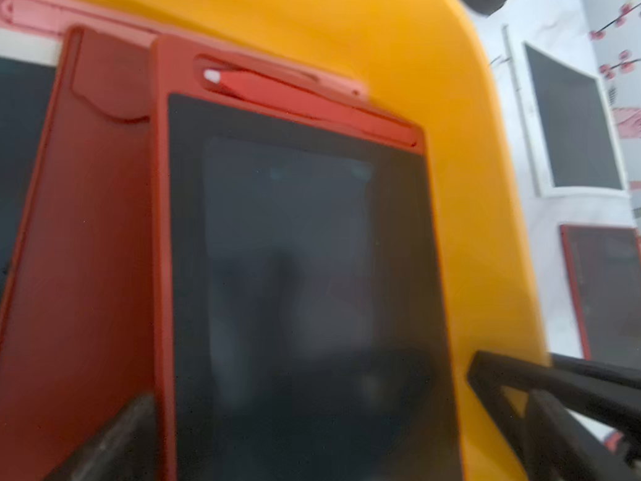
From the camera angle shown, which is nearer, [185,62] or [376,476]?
[185,62]

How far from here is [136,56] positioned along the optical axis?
5.83 inches

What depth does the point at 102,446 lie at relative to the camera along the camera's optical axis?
84 mm

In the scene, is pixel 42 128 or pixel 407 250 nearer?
pixel 42 128

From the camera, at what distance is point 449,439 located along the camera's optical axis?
181 mm

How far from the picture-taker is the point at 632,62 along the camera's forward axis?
0.56m

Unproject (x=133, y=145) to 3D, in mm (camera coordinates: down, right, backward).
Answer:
(-31, -64, -144)

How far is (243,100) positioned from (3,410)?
0.333 ft

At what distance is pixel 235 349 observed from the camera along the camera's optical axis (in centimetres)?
12.3

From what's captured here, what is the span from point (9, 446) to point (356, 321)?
0.333 ft

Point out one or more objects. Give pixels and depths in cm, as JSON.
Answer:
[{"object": "top red writing tablet", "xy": [303, 271], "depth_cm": 14.3}]

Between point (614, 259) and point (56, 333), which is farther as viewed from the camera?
point (614, 259)

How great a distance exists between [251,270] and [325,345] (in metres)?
0.04

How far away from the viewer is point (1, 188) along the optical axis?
12.6 cm

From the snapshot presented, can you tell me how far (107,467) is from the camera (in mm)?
83

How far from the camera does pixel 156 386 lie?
110mm

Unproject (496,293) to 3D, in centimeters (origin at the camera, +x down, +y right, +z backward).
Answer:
(2.0, 7.6, -17.9)

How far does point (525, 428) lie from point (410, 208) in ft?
0.33
